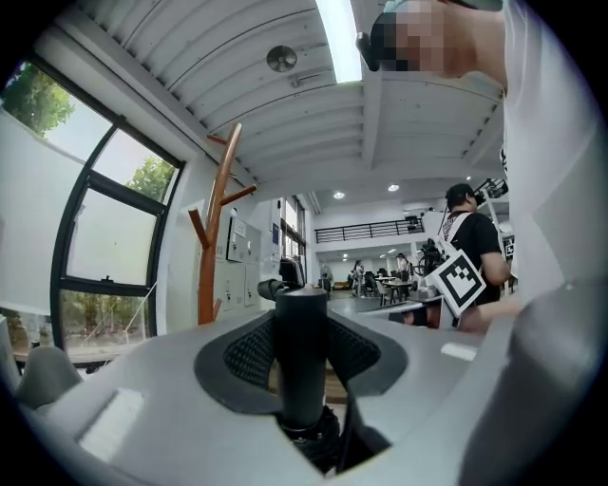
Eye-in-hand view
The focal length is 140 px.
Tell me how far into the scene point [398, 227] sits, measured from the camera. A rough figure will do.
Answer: 584 cm
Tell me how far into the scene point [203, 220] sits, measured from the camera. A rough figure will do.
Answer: 100 cm
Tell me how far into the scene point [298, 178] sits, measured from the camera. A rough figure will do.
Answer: 235 cm
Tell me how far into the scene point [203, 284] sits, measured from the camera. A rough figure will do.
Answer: 25 cm
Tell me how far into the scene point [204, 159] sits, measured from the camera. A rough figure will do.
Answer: 147 cm
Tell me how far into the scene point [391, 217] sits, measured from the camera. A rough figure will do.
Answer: 593 cm
